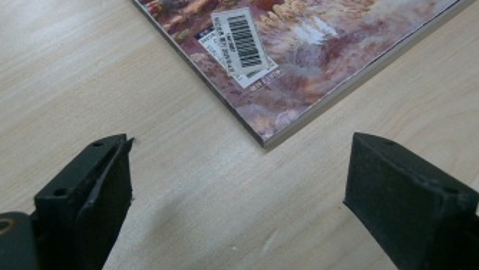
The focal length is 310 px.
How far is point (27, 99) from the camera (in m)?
0.15
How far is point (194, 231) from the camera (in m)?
0.12
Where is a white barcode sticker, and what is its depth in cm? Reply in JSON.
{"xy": [245, 61], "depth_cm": 14.2}
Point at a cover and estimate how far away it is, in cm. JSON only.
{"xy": [336, 12], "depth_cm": 15.1}
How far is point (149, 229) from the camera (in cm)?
11.7
